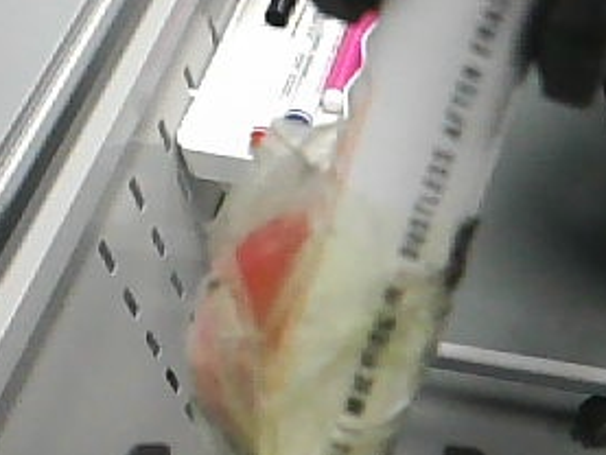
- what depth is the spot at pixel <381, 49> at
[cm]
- Looks like 9.4 cm.
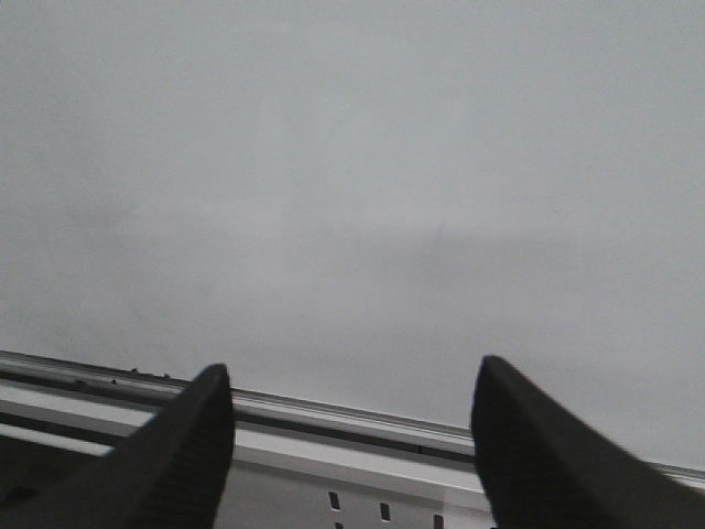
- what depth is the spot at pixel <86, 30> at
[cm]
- Looks like 24.5 cm.
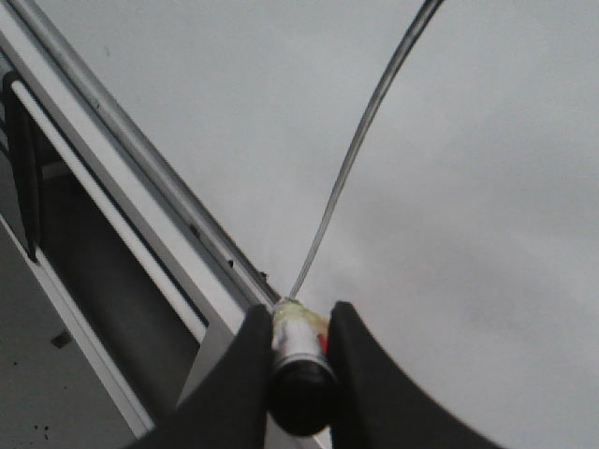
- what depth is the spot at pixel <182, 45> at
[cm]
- Looks like 28.6 cm.
